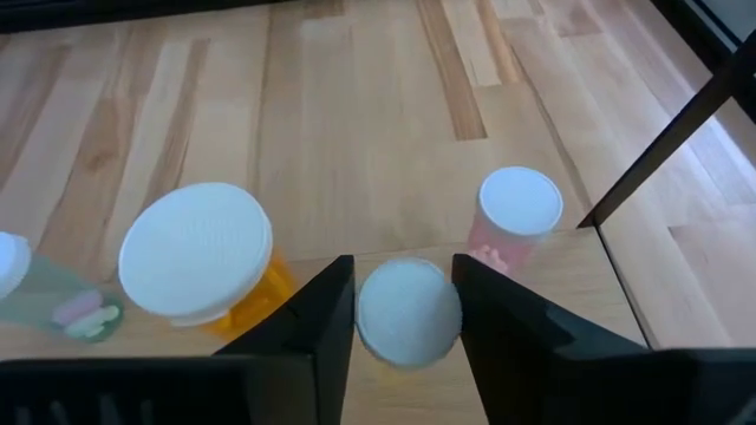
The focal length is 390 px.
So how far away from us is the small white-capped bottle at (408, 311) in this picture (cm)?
9.1 centimetres
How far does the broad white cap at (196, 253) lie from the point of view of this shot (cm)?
11.3 centimetres
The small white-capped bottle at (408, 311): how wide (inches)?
1.0 inches
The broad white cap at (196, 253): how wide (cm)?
4.4 centimetres
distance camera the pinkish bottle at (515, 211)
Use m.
0.120 metres
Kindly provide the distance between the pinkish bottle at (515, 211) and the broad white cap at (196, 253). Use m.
0.098 metres
